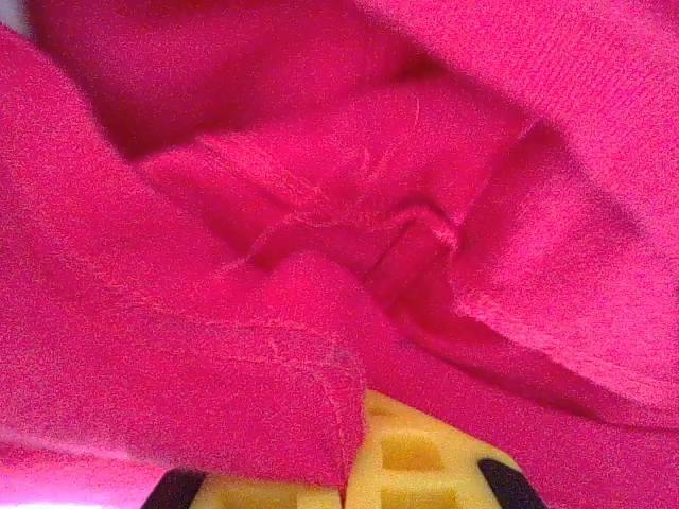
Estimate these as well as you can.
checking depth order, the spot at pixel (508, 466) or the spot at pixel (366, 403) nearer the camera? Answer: spot at pixel (508, 466)
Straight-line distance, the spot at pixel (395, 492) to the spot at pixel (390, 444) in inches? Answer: 0.5
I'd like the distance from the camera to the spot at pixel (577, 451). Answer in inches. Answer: 3.9
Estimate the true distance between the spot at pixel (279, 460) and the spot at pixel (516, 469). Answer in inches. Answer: 1.4
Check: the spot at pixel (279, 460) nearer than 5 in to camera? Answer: Yes.
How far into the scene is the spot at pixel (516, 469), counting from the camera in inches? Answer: 2.4
